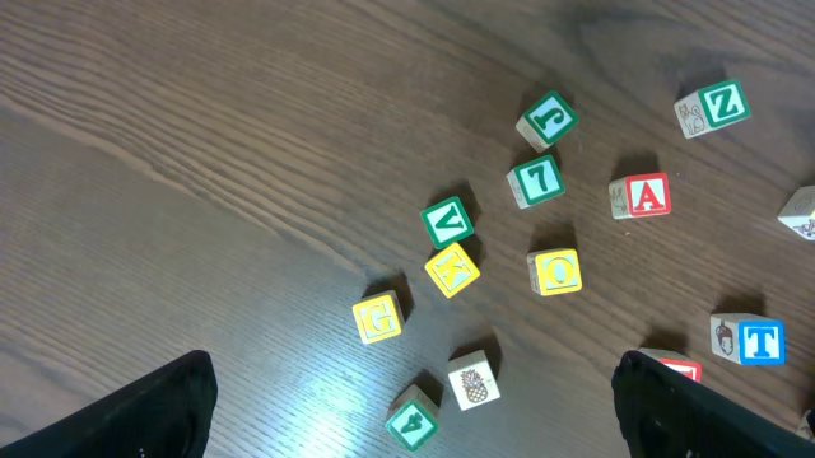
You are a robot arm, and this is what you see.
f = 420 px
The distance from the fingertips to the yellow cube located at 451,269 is 20.6cm.
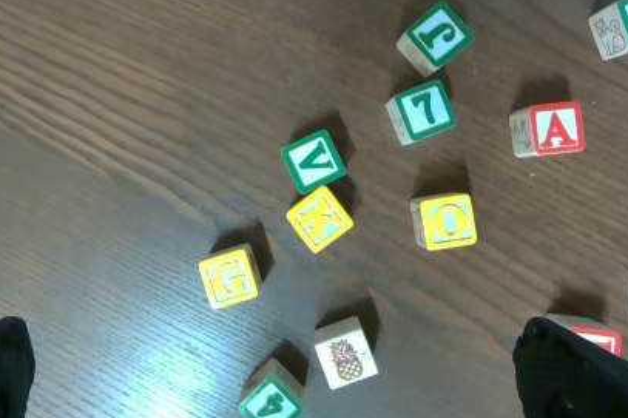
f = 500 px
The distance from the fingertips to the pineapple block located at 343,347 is 21.8cm.
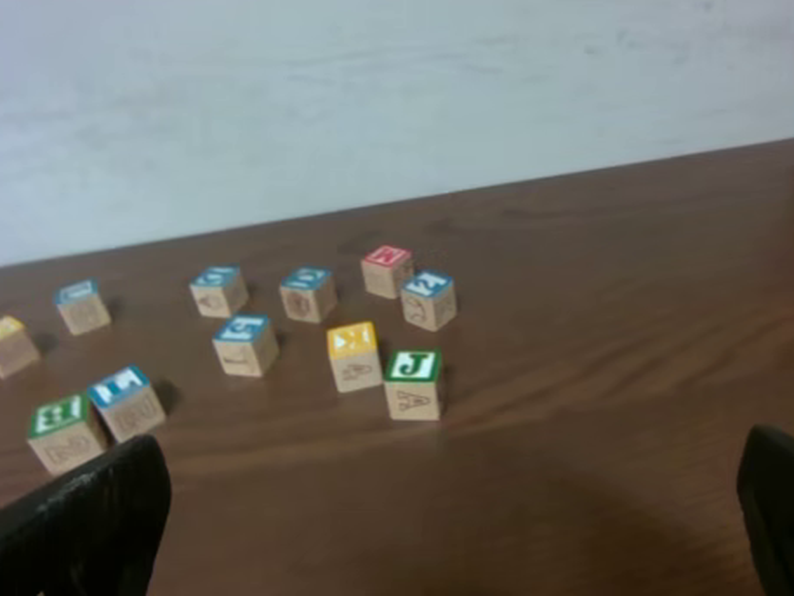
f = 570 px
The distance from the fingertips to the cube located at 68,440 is 31.8cm.
